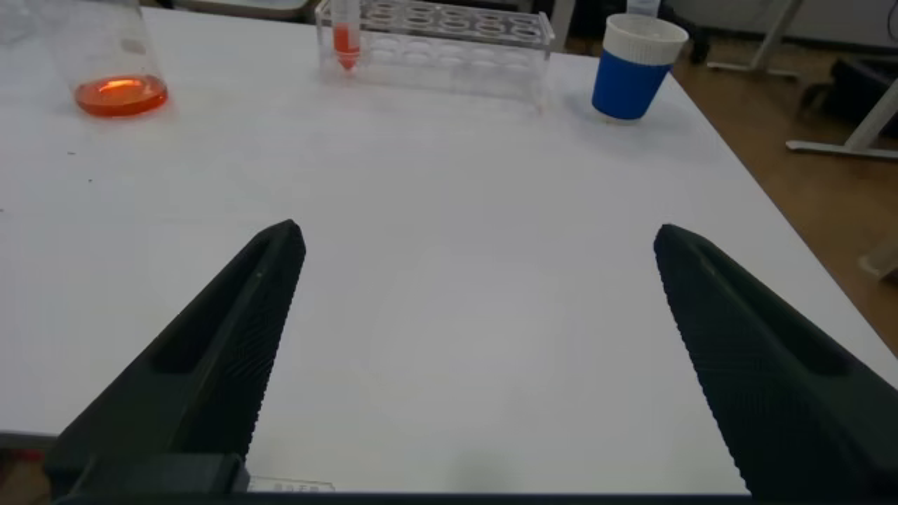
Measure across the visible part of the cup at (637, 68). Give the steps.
Actual size ≈ 6.5 cm
Edge pixels: (603, 49), (660, 82)
Apparent size = √((660 - 603)² + (82 - 49)²) = 66 px
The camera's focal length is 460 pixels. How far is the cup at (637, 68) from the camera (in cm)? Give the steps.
Distance from the camera = focal length · actual size / apparent size = 460 · 6.5 / 66 = 45.3 cm
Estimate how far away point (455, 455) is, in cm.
22.2
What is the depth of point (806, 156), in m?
2.027
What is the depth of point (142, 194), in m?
0.339
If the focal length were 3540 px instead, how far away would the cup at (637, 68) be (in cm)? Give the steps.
Distance from the camera = focal length · actual size / apparent size = 3540 · 6.5 / 66 = 348.6 cm
